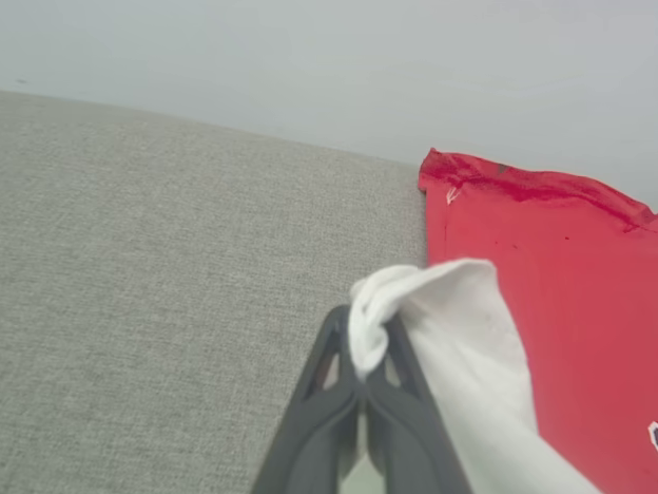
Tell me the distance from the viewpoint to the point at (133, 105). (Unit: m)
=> 0.581 m
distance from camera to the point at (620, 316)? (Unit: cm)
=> 26.8 cm
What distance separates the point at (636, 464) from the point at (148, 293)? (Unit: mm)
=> 218 mm
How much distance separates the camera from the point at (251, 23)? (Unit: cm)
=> 52.5 cm
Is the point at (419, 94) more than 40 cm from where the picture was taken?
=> yes
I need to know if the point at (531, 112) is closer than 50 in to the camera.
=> yes
